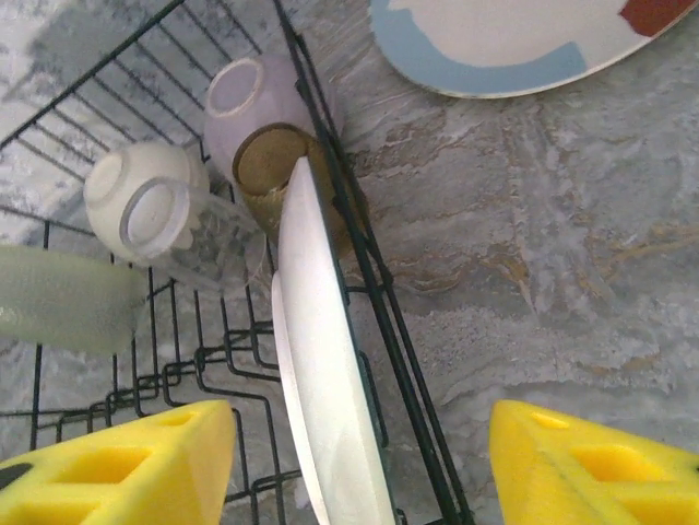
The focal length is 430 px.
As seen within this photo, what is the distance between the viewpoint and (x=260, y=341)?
0.34 m

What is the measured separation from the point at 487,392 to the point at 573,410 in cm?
4.6

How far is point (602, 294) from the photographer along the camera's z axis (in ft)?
0.79

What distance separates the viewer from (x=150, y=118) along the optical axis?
1.664ft

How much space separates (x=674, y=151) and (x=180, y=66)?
47.2cm

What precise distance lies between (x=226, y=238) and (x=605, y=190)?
245mm

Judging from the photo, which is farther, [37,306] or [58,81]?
[58,81]

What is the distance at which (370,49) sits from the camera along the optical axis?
38.3cm

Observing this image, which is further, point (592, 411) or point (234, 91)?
point (234, 91)

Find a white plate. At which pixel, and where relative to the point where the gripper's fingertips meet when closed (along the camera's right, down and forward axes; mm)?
(322, 361), offset (-11, -7, 30)

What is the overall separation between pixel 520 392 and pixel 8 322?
34.6cm

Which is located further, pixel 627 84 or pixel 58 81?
pixel 58 81

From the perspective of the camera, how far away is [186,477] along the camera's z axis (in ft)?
0.23

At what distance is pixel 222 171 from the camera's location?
33.0cm

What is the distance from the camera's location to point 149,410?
0.37 meters

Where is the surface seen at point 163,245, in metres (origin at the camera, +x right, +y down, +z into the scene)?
(-0.122, -0.011, 0.271)

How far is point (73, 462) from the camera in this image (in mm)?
65

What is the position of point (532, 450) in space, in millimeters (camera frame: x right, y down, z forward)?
(30, 31, 72)
